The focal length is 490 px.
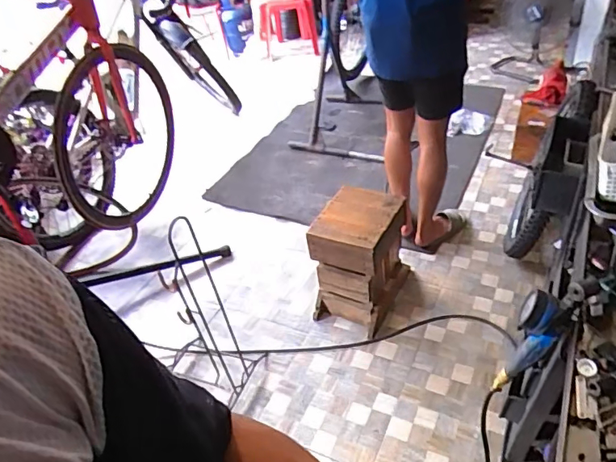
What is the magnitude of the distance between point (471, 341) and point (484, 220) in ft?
2.140

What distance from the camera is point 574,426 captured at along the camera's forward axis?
2.009 ft

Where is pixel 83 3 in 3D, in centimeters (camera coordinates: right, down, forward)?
(-65.9, -66.8, 147.5)

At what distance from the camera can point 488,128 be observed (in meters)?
2.628

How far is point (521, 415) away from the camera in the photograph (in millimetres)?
1270

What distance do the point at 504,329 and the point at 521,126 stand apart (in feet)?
3.750

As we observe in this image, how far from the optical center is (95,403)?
26.1 centimetres

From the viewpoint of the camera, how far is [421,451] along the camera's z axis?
1.435 meters

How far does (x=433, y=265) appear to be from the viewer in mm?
2001

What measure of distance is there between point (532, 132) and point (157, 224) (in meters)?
1.848

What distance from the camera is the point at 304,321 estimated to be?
1.873m

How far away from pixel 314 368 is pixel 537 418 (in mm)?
730

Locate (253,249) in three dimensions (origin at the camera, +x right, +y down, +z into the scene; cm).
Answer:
(-24.9, 8.8, 225.4)

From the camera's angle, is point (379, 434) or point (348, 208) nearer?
point (379, 434)

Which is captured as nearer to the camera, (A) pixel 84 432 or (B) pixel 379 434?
(A) pixel 84 432

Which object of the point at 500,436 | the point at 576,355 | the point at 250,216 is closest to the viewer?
the point at 576,355

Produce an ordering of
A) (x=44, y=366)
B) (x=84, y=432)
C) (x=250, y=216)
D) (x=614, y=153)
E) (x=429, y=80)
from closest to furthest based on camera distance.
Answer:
(x=44, y=366), (x=84, y=432), (x=614, y=153), (x=429, y=80), (x=250, y=216)

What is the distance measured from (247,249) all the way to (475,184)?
114.3 cm

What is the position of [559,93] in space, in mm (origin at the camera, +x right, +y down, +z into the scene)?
(1218, -664, 2351)

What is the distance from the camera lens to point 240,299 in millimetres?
1997

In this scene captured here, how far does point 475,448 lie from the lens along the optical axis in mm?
1446

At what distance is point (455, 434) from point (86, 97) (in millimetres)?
1986

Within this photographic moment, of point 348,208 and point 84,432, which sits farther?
point 348,208
